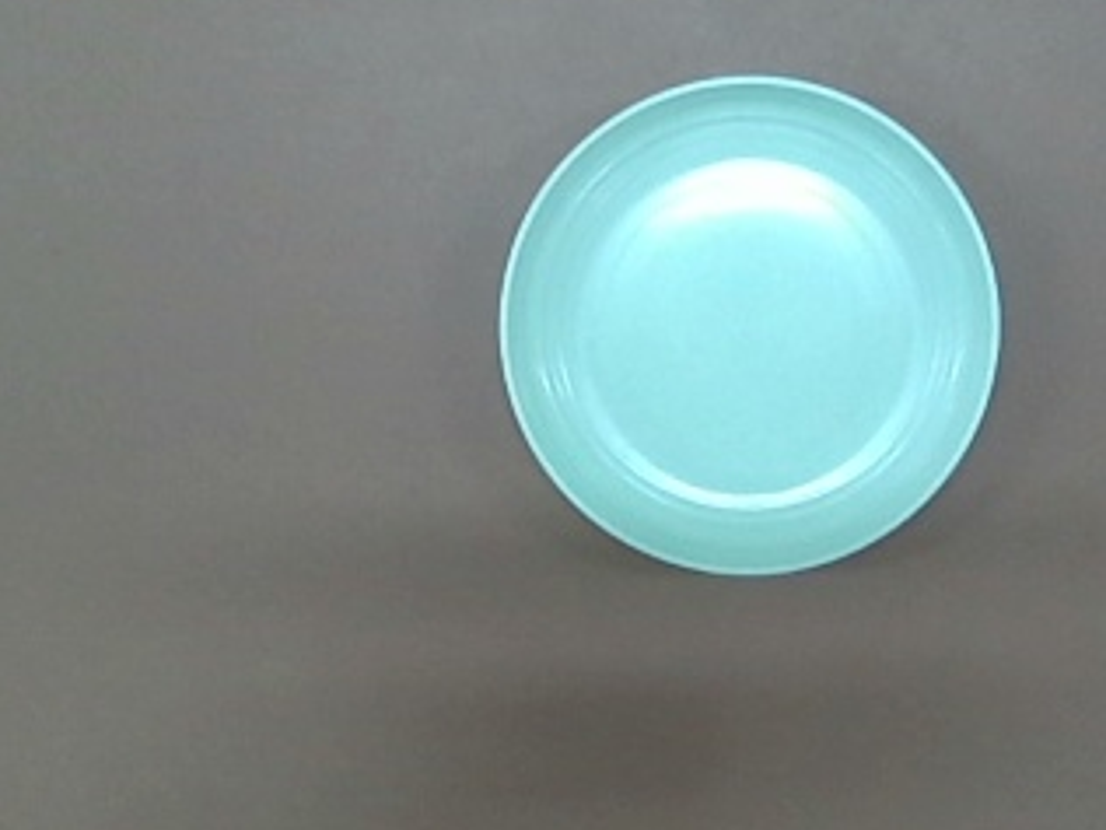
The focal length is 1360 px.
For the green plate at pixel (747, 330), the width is 8 inches.
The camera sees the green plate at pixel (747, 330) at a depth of 22 inches.
